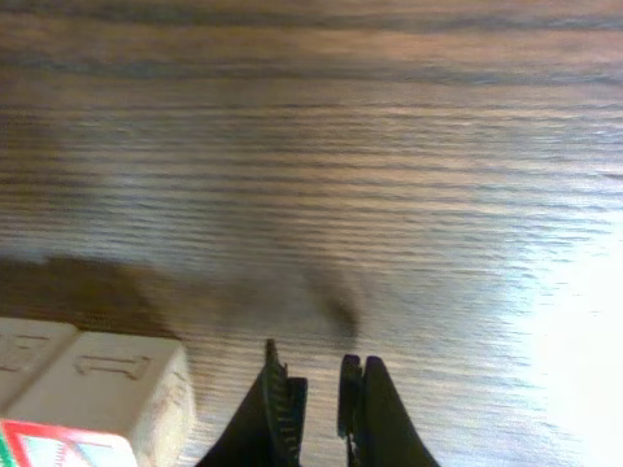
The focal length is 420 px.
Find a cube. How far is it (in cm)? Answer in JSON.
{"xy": [112, 389], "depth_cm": 9.6}
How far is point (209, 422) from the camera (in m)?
0.123
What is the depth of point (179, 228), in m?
0.098
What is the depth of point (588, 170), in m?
0.079
